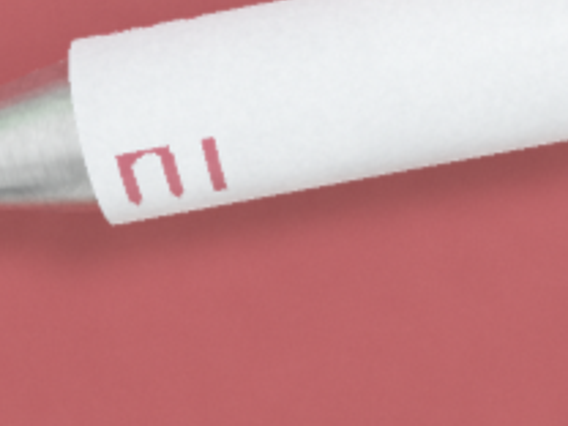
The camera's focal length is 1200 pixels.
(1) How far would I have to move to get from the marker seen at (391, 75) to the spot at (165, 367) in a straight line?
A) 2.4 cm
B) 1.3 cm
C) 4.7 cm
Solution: C
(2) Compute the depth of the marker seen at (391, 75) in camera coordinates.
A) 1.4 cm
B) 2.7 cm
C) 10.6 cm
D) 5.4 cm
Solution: C
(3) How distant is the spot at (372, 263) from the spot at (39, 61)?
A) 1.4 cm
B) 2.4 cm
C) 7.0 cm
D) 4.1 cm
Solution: D
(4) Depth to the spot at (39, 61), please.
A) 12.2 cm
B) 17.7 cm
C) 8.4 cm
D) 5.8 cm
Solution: A
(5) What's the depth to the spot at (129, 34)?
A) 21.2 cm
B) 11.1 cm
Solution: B
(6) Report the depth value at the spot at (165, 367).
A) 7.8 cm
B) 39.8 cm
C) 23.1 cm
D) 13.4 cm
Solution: D
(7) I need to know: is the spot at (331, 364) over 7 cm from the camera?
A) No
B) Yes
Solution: B
